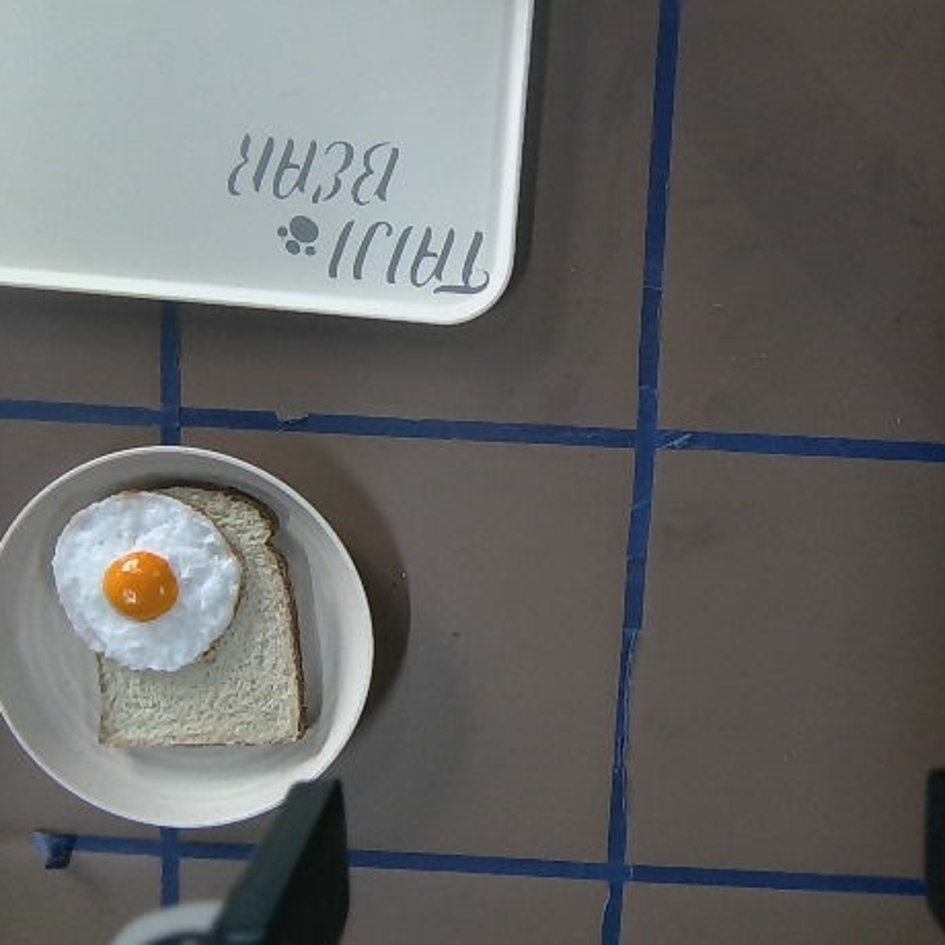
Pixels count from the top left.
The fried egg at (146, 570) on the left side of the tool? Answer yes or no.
Yes

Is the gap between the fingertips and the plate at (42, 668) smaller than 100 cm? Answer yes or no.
Yes

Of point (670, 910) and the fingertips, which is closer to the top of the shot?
The fingertips

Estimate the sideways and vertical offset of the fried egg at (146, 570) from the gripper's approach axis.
0.216 m to the left; 0.028 m down

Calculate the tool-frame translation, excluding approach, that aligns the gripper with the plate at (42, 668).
0.284 m to the left; 0.086 m down

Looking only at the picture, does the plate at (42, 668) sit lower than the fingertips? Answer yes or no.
No

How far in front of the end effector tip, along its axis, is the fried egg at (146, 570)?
0.306 m

